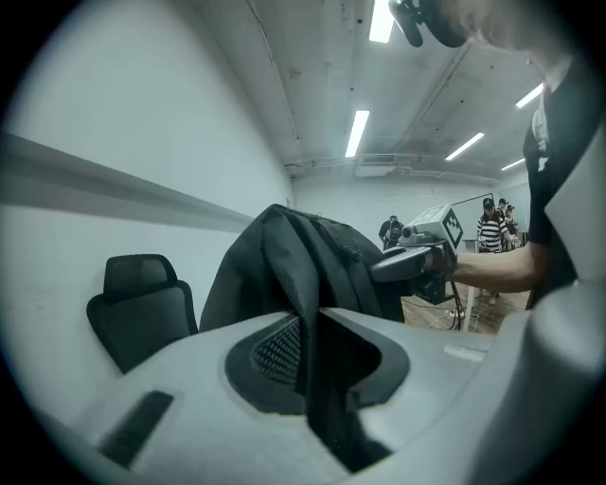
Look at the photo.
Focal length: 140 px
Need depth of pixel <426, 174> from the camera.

The depth is 3.55 m.

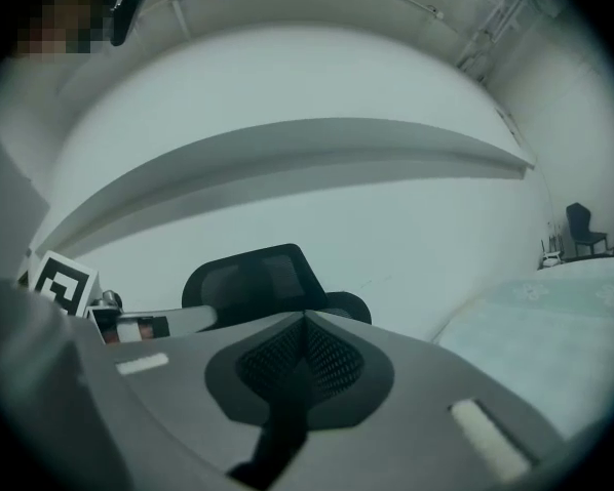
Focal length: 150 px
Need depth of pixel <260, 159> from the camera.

The depth is 0.52 m.

